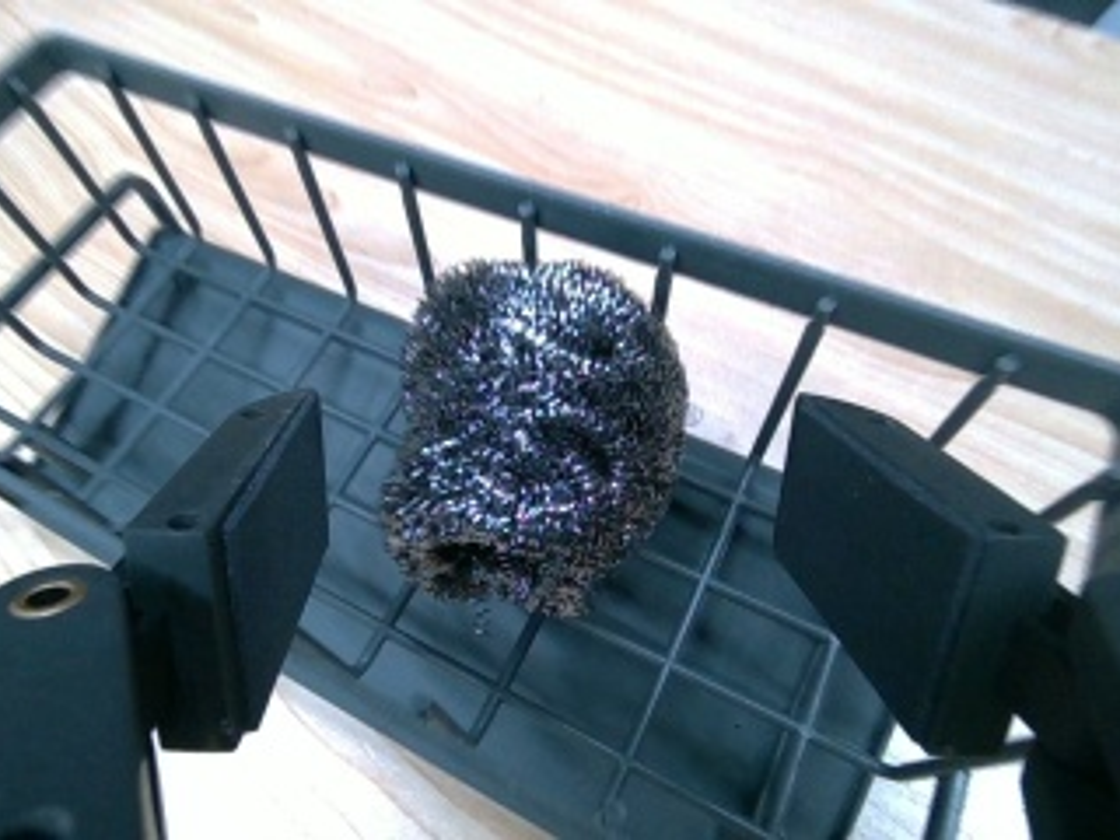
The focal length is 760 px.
How much is the width of the steel-wool scourer, in millimetres? No need to be exact. Write numbers in words.
Answer: forty-eight millimetres
The steel-wool scourer is how far from the camera, in millimetres? No need to be exact. Write numbers in words.
Answer: one hundred eighteen millimetres
